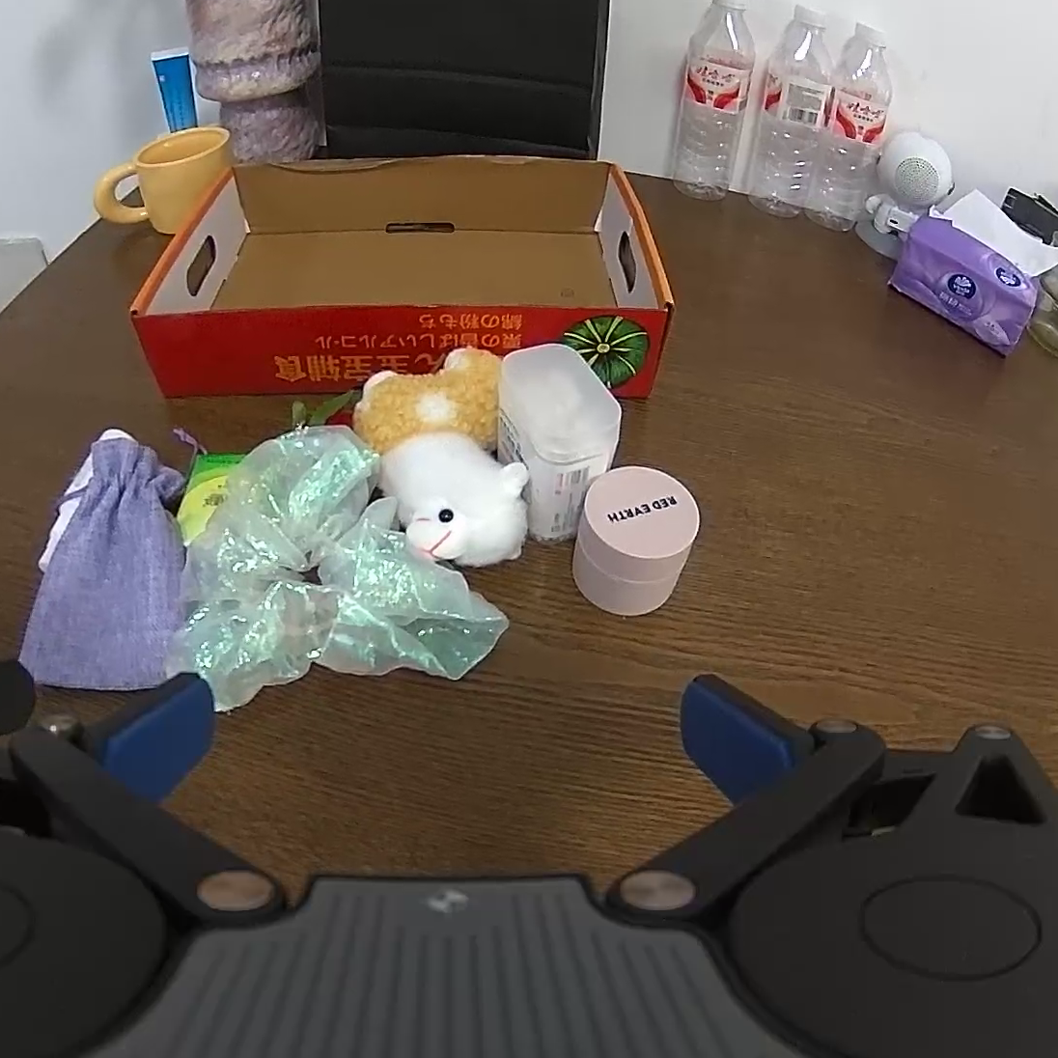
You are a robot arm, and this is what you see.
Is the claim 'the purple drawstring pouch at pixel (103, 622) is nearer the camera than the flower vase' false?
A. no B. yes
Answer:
A.
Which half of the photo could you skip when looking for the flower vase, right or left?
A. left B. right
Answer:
B.
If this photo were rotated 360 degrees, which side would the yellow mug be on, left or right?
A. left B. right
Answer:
A.
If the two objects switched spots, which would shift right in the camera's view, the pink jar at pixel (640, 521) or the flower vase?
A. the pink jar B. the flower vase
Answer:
B.
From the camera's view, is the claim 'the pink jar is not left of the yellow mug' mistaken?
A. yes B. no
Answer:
B.
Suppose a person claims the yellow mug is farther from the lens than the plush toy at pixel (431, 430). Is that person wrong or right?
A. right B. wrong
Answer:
A.
